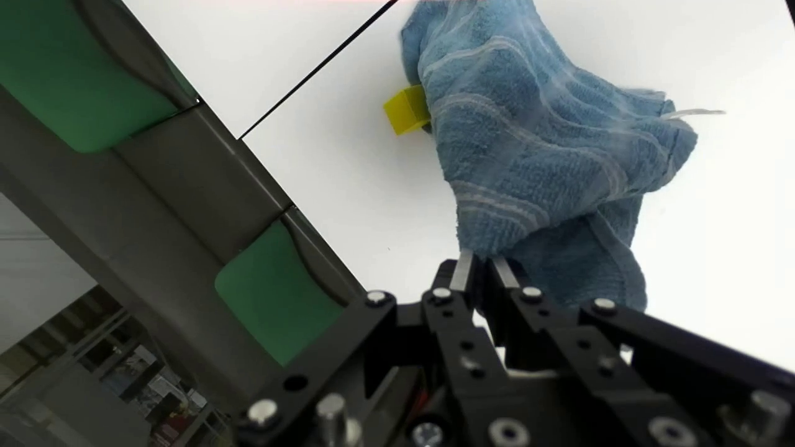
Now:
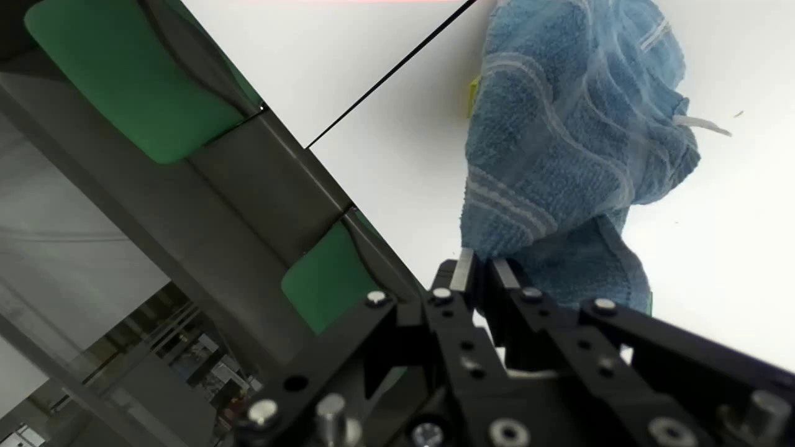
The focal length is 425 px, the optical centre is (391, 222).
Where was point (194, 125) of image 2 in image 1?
[121, 115]
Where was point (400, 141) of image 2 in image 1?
[334, 134]
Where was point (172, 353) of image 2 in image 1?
[103, 366]
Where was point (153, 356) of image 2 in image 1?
[81, 369]
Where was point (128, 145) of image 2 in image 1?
[49, 136]
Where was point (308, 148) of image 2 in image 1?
[241, 139]
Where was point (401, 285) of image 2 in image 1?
[342, 286]
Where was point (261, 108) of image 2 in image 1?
[197, 100]
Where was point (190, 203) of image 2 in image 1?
[119, 200]
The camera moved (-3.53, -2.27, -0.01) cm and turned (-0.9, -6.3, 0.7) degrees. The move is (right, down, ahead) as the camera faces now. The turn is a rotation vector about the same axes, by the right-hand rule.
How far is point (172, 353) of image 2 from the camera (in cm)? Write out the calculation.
Match in image 1: (103, 366)
Lens distortion: small
Without the rotation = (103, 366) rotated by (0.9, 6.3, -0.7) degrees = (169, 353)
Parallax in x = 169 - 172 = -3 px, too small to triangulate
Depth by eye ≈ 442.3 cm
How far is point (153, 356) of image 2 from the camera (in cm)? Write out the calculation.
Match in image 1: (81, 369)
Lens distortion: small
Without the rotation = (81, 369) rotated by (0.9, 6.3, -0.7) degrees = (150, 355)
Parallax in x = 150 - 153 = -3 px, too small to triangulate
Depth by eye ≈ 423.3 cm
